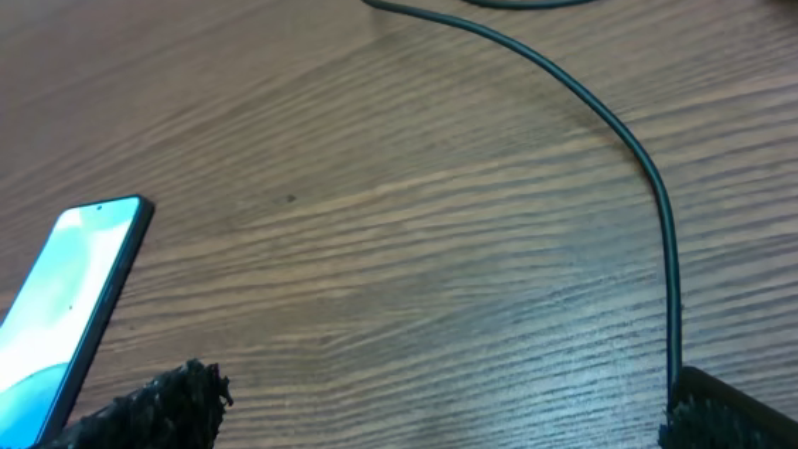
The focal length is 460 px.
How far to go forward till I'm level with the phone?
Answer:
12.7 cm
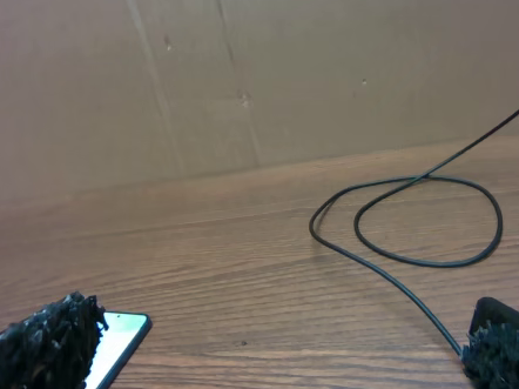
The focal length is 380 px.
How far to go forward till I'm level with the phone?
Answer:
19.5 cm
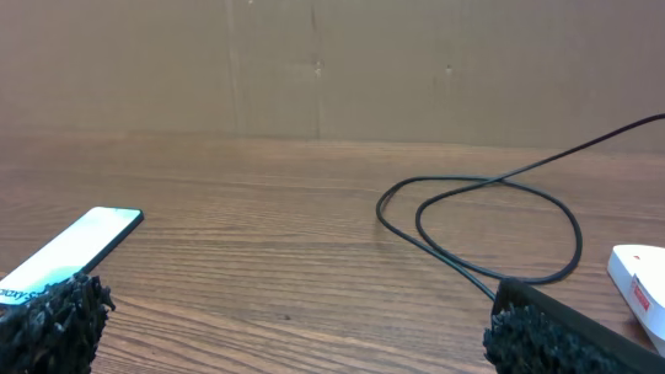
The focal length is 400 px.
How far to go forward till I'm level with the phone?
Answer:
26.3 cm
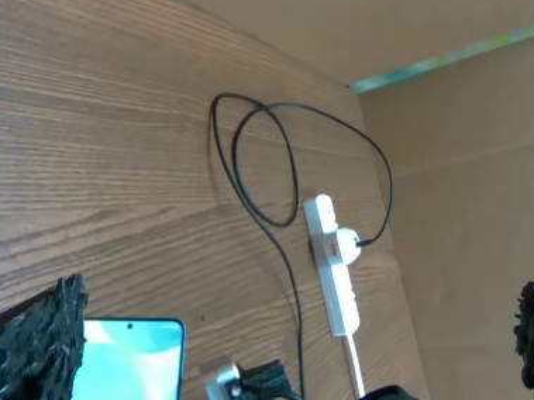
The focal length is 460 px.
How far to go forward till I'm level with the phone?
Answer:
17.4 cm
